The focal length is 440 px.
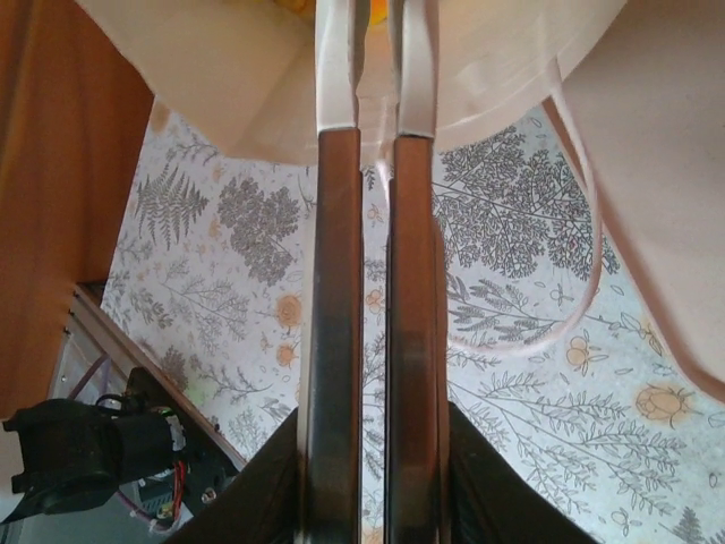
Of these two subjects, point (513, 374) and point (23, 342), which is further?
point (23, 342)

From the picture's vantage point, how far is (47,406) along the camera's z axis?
1.198 feet

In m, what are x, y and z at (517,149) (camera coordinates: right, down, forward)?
(0.097, -0.080, 0.277)

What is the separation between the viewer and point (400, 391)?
0.075 m

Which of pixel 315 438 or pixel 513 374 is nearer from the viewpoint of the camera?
pixel 315 438

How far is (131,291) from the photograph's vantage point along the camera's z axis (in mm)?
554

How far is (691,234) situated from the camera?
0.219m

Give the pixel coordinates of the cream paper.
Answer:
(228, 79)

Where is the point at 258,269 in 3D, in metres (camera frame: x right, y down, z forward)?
(-0.099, -0.007, 0.415)

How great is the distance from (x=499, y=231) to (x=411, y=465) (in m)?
0.231

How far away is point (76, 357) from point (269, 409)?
40.6 centimetres

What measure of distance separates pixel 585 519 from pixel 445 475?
0.731ft

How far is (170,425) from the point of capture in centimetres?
44.7

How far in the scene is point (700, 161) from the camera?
21.9cm

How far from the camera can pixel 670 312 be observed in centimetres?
22.1

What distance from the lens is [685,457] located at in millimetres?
216

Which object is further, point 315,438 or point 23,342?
point 23,342
